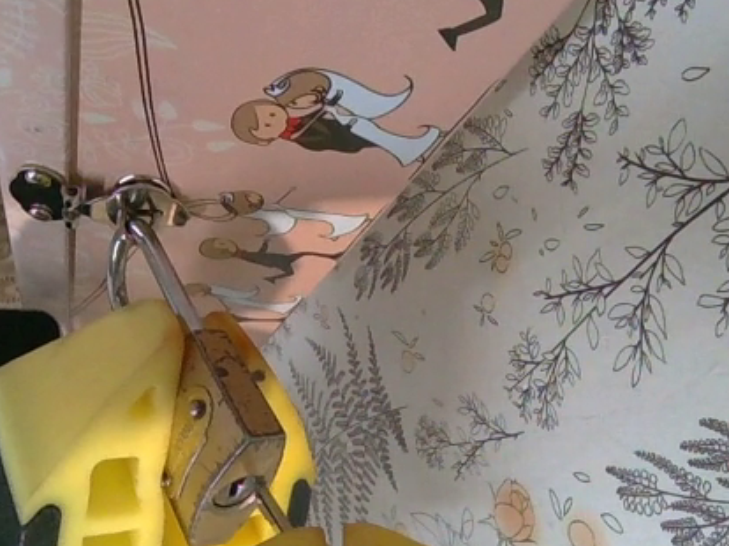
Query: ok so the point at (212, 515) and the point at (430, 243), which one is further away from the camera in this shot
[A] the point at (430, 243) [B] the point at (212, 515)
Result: A
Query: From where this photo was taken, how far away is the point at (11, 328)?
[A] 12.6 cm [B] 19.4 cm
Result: B
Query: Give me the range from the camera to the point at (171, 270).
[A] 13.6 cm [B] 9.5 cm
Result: A
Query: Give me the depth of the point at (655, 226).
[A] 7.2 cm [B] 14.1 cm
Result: B
